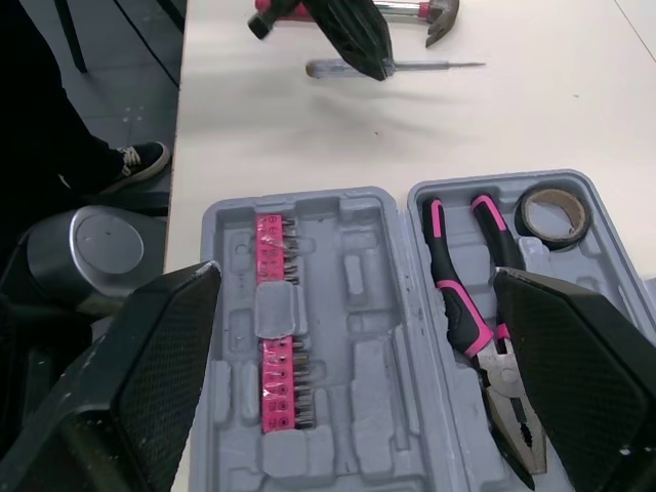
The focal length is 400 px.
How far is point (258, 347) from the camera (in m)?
0.22
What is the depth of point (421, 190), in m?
0.26
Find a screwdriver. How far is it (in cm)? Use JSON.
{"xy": [320, 69], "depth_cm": 33.1}
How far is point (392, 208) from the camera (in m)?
0.25
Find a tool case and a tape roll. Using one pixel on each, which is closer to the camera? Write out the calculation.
Tool case: pixel (400, 410), depth ≈ 20.4 cm
Tape roll: pixel (575, 207), depth ≈ 25.3 cm
Compare the depths: 20.4 < 25.3
Closer to the camera: tool case
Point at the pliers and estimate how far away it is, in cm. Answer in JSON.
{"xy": [516, 427], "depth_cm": 19.7}
